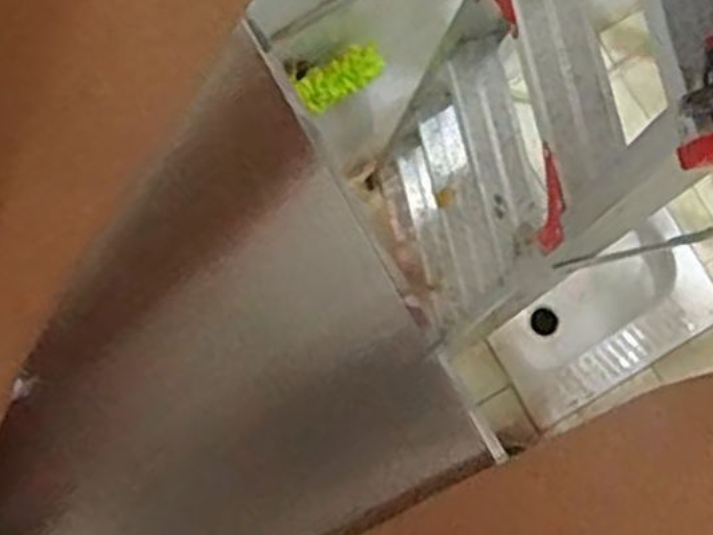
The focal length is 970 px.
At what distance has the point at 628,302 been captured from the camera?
2.06m

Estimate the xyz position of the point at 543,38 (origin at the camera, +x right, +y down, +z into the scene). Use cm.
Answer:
(16.3, -20.1, 82.5)

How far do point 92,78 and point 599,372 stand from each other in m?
1.75

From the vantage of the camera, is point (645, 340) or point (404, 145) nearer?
point (404, 145)

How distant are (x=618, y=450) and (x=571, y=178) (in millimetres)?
553

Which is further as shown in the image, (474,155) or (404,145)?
(404,145)

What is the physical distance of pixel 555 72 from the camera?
0.82 meters

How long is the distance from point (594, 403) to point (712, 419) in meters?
1.73

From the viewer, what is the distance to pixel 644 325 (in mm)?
1941

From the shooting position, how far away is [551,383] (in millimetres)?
1970

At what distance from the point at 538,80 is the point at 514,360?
4.285 ft

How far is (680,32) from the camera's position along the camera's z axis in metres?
0.53

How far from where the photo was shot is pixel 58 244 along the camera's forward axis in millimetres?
329

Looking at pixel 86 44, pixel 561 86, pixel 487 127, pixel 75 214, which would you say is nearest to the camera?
pixel 86 44

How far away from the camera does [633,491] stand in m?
0.26

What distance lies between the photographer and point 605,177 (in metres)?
0.80

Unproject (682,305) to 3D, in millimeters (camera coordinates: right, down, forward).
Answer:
(677, 86, 1945)

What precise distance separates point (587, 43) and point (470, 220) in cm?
58.9

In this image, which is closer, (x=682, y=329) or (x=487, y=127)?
(x=487, y=127)

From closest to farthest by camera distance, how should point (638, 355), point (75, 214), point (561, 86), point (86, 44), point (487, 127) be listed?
point (86, 44) → point (75, 214) → point (561, 86) → point (487, 127) → point (638, 355)

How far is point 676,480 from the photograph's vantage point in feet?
0.83

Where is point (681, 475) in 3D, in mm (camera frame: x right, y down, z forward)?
(87, 56, 253)
